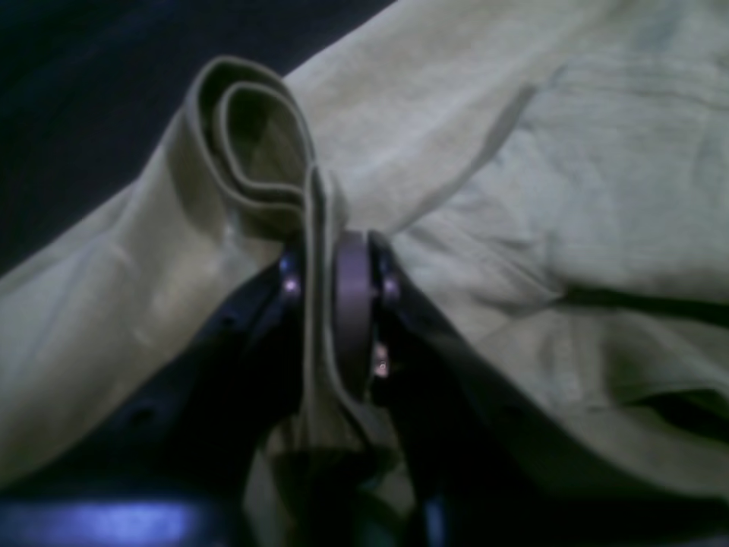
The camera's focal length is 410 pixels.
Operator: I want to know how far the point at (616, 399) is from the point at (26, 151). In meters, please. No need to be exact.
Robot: approximately 0.22 m
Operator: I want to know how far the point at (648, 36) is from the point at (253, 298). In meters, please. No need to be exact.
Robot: approximately 0.17 m
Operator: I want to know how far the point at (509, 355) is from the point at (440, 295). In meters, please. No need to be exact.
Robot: approximately 0.03 m
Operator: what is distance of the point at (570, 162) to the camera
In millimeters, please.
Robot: approximately 133 mm
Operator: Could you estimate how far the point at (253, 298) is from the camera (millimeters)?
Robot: approximately 90 mm
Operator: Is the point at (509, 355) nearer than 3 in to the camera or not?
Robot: nope
